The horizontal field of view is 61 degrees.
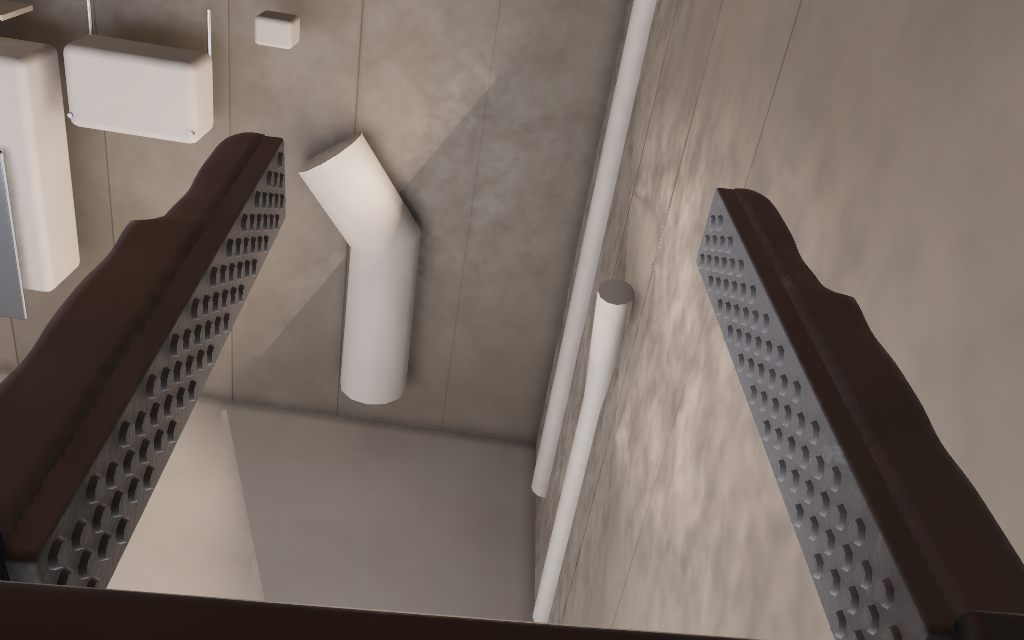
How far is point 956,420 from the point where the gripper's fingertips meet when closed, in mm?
343

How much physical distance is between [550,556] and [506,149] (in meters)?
0.964

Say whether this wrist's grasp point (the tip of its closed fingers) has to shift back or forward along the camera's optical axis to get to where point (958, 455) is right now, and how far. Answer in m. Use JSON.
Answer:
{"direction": "forward", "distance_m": 0.248}

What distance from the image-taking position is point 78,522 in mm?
84

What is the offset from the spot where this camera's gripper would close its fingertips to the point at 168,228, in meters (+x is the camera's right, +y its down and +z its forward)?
(-0.047, 0.010, -0.043)

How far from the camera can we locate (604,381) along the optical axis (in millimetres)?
1417

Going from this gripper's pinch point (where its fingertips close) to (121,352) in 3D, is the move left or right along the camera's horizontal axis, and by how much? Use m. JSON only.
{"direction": "left", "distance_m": 0.043}

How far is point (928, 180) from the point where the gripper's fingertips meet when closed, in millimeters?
397

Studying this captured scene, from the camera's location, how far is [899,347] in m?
0.487

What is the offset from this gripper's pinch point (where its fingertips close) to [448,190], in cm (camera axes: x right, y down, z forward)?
(-15.4, -29.7, 196.8)

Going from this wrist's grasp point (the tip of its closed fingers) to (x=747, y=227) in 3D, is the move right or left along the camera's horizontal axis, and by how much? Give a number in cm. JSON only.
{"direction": "right", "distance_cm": 4.4}

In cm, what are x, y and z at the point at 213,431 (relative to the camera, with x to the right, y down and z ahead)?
(-80.9, 30.2, 234.1)

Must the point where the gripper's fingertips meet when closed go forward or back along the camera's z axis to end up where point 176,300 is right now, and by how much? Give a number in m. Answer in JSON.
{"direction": "back", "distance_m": 0.056}

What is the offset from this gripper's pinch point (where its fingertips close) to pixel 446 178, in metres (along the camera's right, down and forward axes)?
(-0.158, -0.324, 1.953)

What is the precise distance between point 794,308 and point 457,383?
230.2 cm

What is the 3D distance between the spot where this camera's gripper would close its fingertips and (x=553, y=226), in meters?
2.021

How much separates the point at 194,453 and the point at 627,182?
1389 mm

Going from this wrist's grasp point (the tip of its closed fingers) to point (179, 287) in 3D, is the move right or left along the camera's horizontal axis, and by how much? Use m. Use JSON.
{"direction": "left", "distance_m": 0.041}

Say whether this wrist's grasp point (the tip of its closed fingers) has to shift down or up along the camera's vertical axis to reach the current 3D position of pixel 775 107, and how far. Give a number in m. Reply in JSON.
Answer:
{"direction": "up", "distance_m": 0.167}

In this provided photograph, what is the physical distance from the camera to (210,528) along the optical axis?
6.690ft
